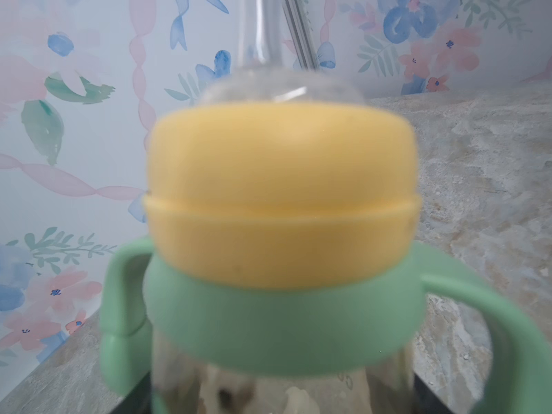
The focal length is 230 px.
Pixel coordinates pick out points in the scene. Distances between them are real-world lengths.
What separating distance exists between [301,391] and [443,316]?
0.196 metres

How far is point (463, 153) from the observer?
307mm

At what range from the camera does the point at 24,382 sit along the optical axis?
379mm

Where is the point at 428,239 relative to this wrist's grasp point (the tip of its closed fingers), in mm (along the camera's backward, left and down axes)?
(-153, -164, -19)

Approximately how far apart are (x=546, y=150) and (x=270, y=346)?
38.7 centimetres

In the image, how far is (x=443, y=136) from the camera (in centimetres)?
34.6

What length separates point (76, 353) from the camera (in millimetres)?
367

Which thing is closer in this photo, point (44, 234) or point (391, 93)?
point (44, 234)

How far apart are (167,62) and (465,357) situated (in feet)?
1.936

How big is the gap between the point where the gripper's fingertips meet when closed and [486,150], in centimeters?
35.6

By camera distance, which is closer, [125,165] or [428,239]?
[428,239]

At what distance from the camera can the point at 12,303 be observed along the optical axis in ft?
1.257

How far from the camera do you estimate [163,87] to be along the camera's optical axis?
46.5 centimetres

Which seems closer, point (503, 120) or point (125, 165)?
point (503, 120)

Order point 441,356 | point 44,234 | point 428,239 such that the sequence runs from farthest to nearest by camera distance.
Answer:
point 44,234 > point 428,239 > point 441,356

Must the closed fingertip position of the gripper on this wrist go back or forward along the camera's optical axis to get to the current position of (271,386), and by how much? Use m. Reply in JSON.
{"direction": "back", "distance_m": 0.036}

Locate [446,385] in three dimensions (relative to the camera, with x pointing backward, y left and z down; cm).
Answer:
(-16.4, -12.6, 12.3)

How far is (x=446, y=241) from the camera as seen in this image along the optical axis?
0.237 metres

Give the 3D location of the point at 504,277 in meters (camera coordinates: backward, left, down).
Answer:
(-0.194, -0.198, 0.058)

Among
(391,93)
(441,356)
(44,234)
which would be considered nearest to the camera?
(441,356)

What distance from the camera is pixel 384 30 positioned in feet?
1.649

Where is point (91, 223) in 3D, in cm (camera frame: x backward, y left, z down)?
(-43.0, 33.4, 2.8)

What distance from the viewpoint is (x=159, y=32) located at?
44.5 cm

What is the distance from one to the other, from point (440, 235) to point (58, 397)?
1.735 feet

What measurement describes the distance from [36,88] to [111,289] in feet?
1.519

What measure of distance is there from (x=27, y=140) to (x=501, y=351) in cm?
54.8

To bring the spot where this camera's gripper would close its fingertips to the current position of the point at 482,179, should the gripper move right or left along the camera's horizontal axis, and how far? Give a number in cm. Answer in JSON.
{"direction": "right", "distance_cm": 24.3}
